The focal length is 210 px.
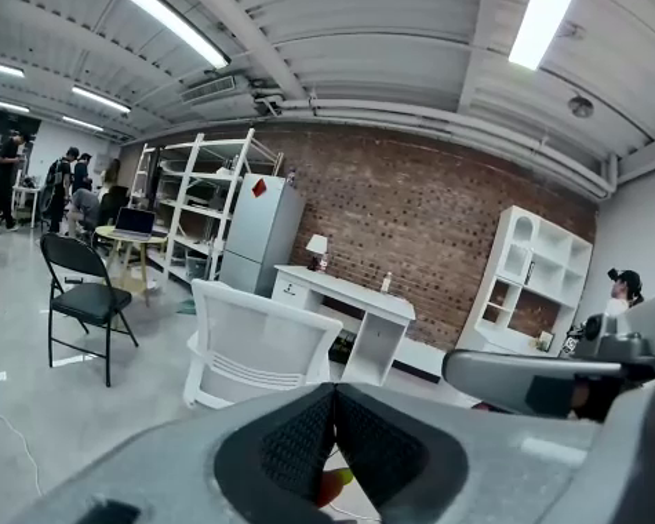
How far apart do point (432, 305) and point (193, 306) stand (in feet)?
8.13

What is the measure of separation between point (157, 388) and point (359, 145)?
283.6cm

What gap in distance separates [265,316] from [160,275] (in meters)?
2.89

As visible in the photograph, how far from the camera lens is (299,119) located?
2.52 m

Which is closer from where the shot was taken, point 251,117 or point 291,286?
point 291,286

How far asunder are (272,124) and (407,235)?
243.4 cm

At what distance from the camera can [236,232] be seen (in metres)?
2.05

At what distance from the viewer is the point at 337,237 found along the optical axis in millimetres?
2322

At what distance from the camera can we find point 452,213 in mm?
1908

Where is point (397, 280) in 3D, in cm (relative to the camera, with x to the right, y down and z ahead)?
(73.2, 18.8, 208.5)

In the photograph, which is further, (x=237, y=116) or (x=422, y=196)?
(x=237, y=116)

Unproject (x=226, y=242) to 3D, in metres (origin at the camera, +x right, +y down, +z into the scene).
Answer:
(-1.062, -0.224, 2.087)

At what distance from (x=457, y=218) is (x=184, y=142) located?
4.77 m

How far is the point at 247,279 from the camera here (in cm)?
200.2

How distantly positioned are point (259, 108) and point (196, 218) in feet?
5.98

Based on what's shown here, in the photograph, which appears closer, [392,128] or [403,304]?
[403,304]

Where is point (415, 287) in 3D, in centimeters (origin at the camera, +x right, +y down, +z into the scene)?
(90.8, 25.3, 202.1)

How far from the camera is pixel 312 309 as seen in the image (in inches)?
75.12

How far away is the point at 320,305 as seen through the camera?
2.07 meters

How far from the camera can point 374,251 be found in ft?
7.15

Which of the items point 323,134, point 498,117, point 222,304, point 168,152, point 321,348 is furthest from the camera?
point 168,152

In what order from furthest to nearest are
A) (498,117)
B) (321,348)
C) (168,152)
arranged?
(168,152)
(498,117)
(321,348)

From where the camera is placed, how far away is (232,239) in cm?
206.3
